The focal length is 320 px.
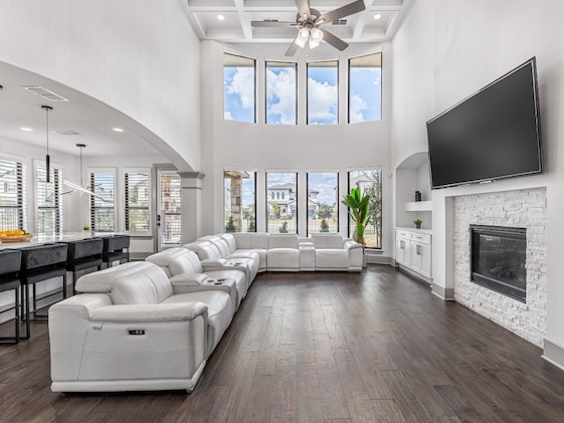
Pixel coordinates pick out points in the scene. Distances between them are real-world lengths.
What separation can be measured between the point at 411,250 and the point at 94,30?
633 centimetres

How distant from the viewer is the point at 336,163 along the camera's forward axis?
8561 millimetres

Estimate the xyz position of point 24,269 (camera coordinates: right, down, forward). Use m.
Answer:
(-2.85, 0.65, 3.64)

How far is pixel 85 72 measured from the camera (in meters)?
3.65

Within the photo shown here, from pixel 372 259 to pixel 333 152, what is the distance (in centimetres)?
301

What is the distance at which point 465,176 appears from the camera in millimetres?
4047

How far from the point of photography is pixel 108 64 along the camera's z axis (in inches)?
160

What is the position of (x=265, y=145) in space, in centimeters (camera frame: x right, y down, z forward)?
(-42, -178, 862)

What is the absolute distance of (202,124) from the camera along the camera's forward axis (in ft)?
27.0

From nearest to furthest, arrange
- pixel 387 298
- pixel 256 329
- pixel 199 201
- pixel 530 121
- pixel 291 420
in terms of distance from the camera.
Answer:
pixel 291 420
pixel 530 121
pixel 256 329
pixel 387 298
pixel 199 201

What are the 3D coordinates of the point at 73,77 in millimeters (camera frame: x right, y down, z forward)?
(-2204, -1419, 3473)

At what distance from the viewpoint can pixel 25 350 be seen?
3281 mm

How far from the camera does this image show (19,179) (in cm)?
740

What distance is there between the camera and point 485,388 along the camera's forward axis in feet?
7.95

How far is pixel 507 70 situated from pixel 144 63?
4899 mm

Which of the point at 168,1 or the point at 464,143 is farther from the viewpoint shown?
the point at 168,1

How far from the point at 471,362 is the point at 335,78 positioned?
25.2 ft

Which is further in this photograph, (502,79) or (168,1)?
(168,1)

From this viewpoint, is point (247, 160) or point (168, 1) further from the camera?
point (247, 160)

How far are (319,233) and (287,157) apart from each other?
2.24m

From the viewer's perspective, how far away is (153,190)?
30.6 feet

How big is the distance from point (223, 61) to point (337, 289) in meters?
6.48

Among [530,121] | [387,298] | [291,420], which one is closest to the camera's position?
[291,420]
